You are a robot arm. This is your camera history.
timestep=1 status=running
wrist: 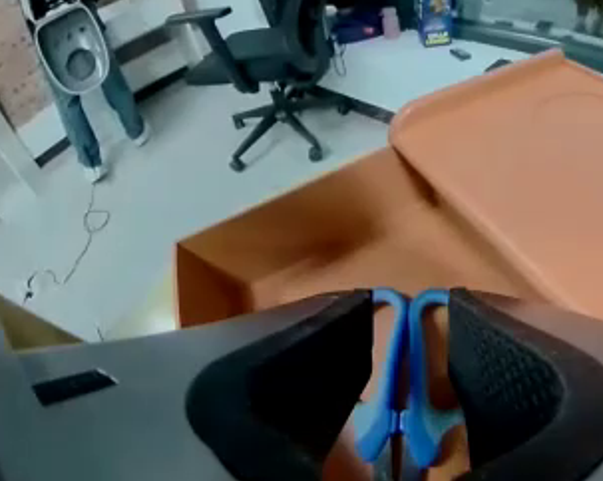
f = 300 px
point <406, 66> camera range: 0.95 m
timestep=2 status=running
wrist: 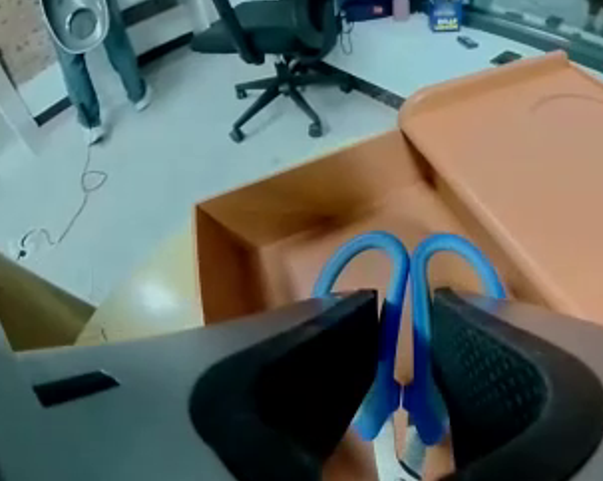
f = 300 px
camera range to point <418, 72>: 0.94 m
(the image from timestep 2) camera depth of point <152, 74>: 2.14 m
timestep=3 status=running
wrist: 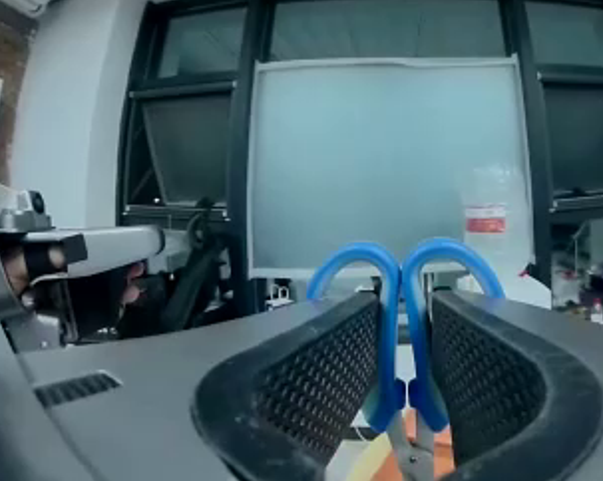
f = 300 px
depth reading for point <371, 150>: 1.55 m
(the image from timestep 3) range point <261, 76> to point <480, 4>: 1.47 m
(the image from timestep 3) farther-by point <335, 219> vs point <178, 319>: 0.35 m
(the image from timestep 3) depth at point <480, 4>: 1.24 m
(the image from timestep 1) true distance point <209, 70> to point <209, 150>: 0.59 m
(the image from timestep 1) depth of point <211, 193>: 1.46 m
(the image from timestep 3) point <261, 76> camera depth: 1.67 m
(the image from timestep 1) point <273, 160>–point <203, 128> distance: 0.67 m
